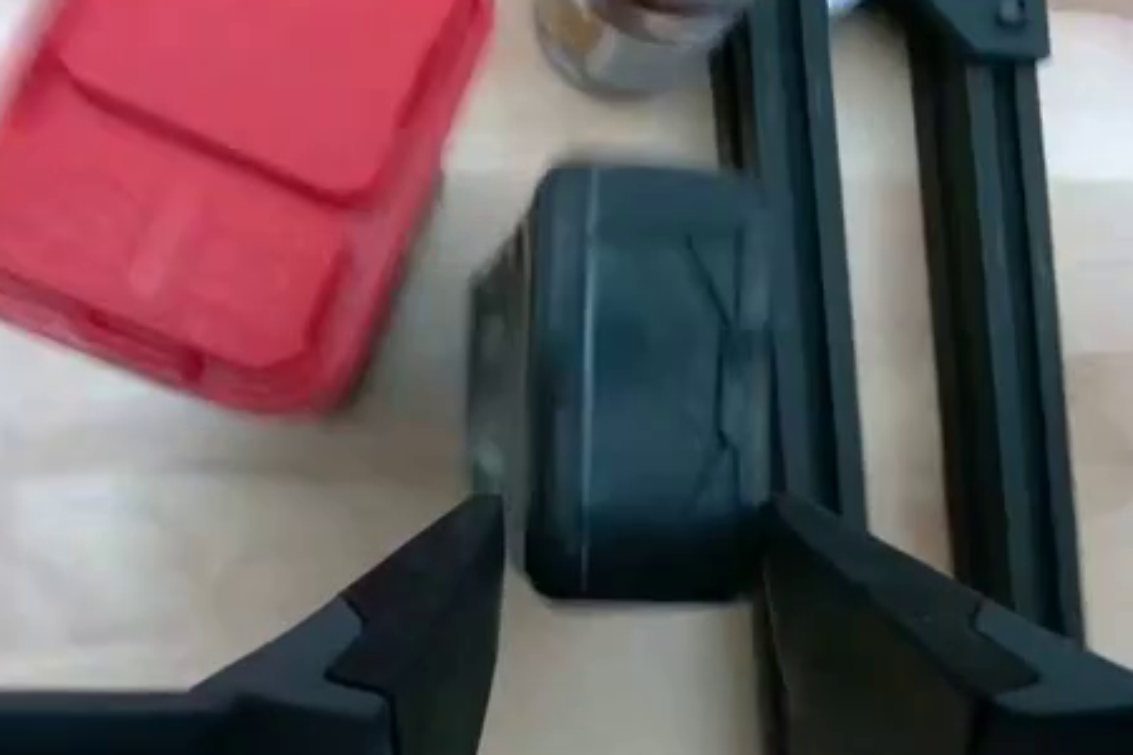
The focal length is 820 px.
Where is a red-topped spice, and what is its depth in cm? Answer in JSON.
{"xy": [212, 167], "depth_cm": 9.2}
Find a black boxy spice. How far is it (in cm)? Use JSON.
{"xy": [640, 381], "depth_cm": 9.8}
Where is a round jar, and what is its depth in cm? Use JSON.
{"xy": [665, 6], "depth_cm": 14.9}
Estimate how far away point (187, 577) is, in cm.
16.3
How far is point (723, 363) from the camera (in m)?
0.100
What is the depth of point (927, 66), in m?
0.198
